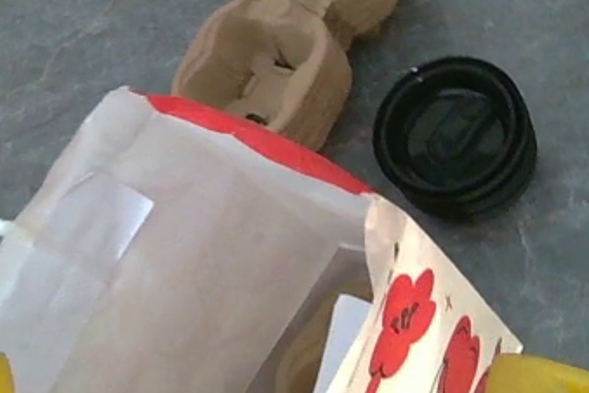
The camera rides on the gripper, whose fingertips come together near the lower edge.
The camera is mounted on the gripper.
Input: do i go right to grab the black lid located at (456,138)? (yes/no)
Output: yes
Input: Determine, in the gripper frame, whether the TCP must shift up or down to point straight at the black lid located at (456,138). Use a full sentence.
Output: In the tool frame, pointing straight at the black lid located at (456,138) requires the gripper to move down.
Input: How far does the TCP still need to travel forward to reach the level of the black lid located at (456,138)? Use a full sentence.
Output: Along the tool axis, the black lid located at (456,138) sits beyond the tool tip by 29.4 centimeters.
